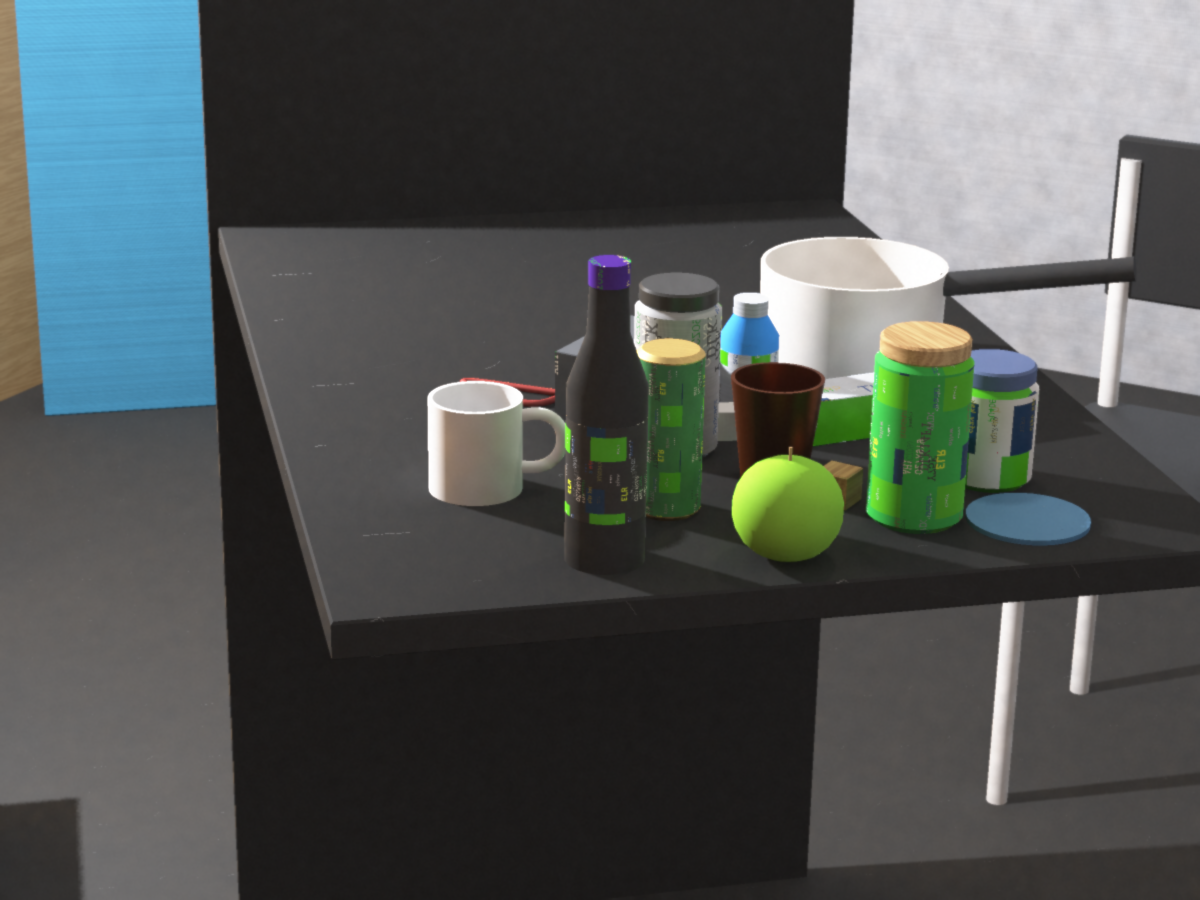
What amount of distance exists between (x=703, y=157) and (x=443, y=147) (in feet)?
0.98

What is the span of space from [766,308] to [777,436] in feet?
0.60

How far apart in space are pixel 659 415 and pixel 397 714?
44.82 inches

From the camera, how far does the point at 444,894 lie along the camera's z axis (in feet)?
9.70

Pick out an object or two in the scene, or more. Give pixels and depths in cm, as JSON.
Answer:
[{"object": "cup", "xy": [775, 410], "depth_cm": 186.0}, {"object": "coaster", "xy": [1028, 519], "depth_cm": 184.3}]

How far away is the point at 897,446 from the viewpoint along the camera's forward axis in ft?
5.90

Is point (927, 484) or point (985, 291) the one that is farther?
point (985, 291)

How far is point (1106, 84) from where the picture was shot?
4708 millimetres

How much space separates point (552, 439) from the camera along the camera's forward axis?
2.00m

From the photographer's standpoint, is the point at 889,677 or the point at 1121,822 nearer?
the point at 1121,822

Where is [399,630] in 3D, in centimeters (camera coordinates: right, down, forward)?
(-14.1, 12.7, 167.3)

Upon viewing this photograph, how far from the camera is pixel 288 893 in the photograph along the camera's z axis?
9.532 feet

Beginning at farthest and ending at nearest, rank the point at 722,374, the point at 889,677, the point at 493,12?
the point at 889,677
the point at 493,12
the point at 722,374

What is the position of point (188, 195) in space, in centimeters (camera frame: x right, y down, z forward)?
(-78.2, -48.4, 450.7)

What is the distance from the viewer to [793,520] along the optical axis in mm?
1726

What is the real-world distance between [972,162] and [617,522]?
331.5 cm

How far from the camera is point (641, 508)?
1.74m

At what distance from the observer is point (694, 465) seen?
1828 mm
